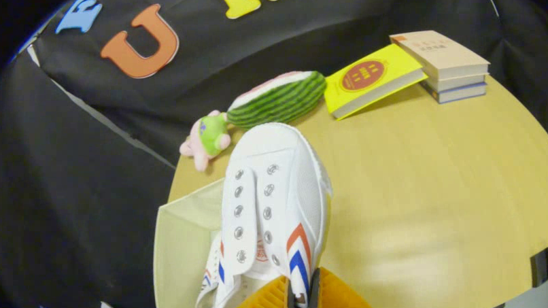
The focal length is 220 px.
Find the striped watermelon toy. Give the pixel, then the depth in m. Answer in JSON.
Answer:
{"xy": [278, 100], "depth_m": 0.541}

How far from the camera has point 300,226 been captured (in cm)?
12.6

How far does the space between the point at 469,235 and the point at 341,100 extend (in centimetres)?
45.0

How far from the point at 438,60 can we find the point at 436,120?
177 mm

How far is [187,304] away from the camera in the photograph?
1.024 ft

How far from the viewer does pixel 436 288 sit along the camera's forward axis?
20.2 cm

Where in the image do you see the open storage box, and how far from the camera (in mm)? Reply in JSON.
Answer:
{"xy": [183, 250], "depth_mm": 388}

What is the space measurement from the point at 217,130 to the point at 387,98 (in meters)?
0.50

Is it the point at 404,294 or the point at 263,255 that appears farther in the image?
the point at 404,294

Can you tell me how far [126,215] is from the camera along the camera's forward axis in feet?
2.69

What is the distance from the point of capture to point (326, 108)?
607mm

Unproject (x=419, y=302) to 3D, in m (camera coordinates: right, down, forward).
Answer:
(0.219, 0.255, 0.199)

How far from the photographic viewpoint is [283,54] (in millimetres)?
678

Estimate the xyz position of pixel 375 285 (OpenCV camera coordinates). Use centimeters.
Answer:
(15.8, 23.6, 25.9)

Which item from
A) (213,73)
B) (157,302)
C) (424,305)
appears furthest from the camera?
(213,73)

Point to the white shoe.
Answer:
(276, 209)

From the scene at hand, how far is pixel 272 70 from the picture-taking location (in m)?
0.73

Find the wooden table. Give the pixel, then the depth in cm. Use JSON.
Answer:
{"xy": [439, 196], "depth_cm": 30.9}

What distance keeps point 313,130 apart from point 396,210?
32.2cm

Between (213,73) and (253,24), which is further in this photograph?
(213,73)

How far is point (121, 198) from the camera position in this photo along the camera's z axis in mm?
817
